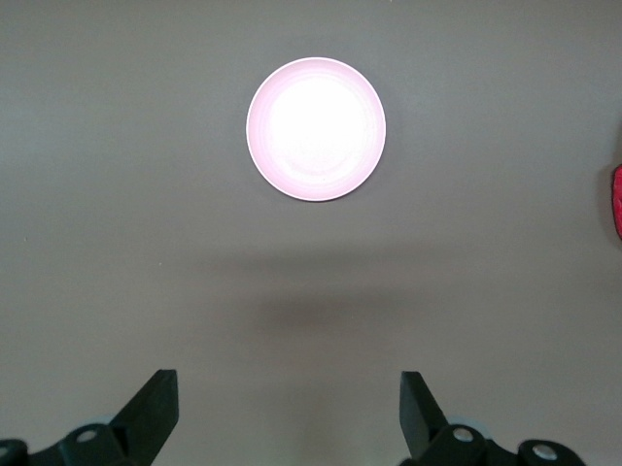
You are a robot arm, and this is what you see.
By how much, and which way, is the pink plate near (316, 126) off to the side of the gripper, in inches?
Right 0.5 in.
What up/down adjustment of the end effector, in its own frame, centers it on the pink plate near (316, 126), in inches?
Up 7.4 in.
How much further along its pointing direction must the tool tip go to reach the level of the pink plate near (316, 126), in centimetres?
About 40.3 cm.
